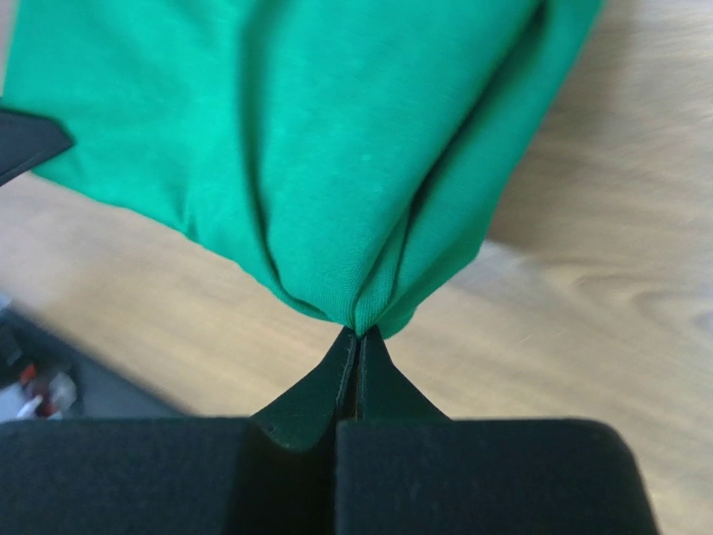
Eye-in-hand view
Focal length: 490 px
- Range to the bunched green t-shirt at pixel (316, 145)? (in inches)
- 6.6 inches.
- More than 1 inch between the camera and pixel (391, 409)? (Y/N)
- Y
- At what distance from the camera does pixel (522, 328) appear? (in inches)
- 7.6 inches or so.
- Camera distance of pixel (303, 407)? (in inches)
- Pixel (303, 407) sits about 3.3 inches away.
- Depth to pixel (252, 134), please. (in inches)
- About 7.3 inches.
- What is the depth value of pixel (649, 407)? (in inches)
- Pixel (649, 407) sits about 6.9 inches away.
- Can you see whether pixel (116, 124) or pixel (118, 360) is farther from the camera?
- Pixel (118, 360), by depth.
